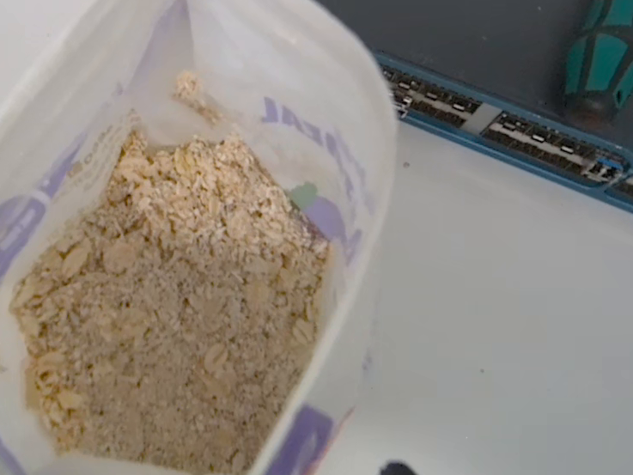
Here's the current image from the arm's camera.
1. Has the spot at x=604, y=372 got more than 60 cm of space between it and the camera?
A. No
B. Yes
A
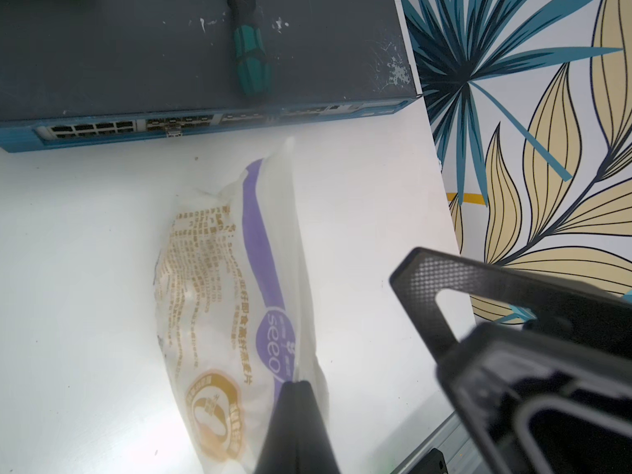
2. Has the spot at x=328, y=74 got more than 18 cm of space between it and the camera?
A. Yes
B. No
A
